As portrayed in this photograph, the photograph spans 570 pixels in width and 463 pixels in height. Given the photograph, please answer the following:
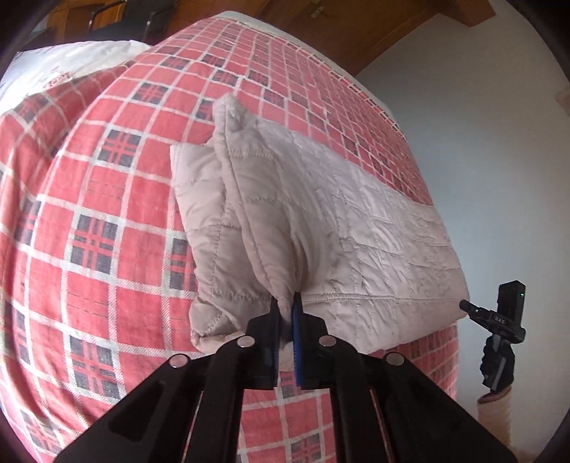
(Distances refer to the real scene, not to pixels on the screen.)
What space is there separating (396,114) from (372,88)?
0.570 meters

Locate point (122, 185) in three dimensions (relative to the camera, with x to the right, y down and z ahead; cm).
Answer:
(-14.4, -5.0, 15.2)

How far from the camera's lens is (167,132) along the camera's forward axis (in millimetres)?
192

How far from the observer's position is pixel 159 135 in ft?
0.609

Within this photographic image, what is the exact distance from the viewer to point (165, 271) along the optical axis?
156 mm

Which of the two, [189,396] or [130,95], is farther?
[130,95]

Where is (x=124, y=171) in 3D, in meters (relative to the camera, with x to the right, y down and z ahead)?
(-0.148, -0.065, 0.155)

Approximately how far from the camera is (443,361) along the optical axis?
385 millimetres

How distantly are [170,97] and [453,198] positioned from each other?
137.5cm

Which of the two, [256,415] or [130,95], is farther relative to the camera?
[130,95]

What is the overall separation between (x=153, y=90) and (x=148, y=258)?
22.2 centimetres

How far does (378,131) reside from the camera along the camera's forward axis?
1.940 ft

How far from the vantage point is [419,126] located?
1.227m

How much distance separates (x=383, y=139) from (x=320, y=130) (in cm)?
37.1

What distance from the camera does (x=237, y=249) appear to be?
14.1 centimetres

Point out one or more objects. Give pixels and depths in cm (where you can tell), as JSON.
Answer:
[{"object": "beige quilted jacket", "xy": [356, 228]}, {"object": "white pillow", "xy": [71, 61]}, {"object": "red plaid bedspread", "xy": [107, 214], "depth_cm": 13.8}]

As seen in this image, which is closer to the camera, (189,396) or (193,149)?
(189,396)

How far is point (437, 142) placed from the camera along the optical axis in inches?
43.22
